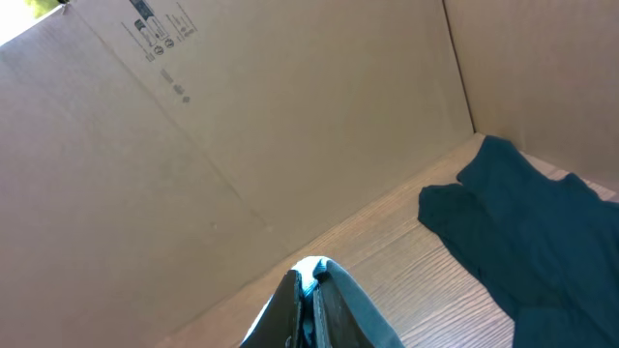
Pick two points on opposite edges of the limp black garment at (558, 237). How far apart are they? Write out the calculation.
Physical size ≈ 28.7 cm
Edges: (488, 290), (605, 202)
Size in pixels = √((605 − 488)² + (290 − 202)²) = 146 px
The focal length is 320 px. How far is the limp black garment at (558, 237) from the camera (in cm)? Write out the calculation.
Depth = focal length × physical size / size in pixels = 320 × 28.7 / 146 = 62.9 cm
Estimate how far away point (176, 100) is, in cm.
64.4
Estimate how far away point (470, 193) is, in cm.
77.4
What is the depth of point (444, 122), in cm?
89.3
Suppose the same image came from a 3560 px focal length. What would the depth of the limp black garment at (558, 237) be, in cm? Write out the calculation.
Depth = focal length × physical size / size in pixels = 3560 × 28.7 / 146 = 699.8 cm
